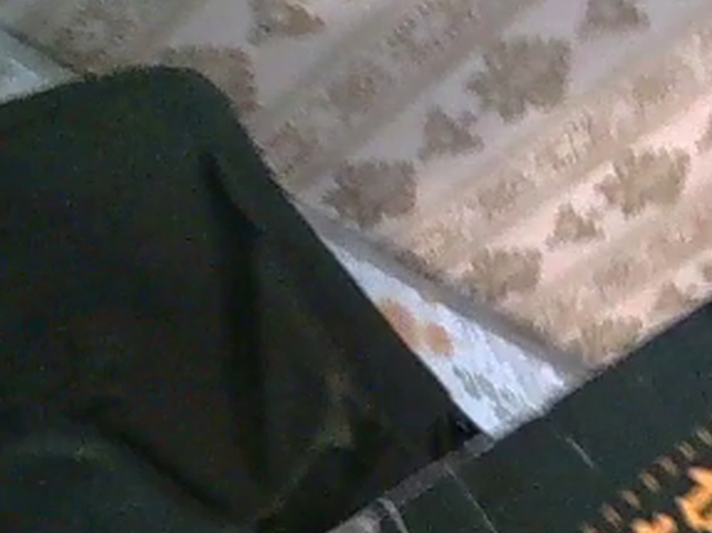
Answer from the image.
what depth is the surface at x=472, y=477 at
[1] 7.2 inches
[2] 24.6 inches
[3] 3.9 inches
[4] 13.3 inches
1
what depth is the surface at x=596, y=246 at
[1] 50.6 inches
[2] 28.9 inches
2
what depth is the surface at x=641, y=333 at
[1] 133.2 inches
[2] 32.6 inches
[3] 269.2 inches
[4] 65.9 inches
2
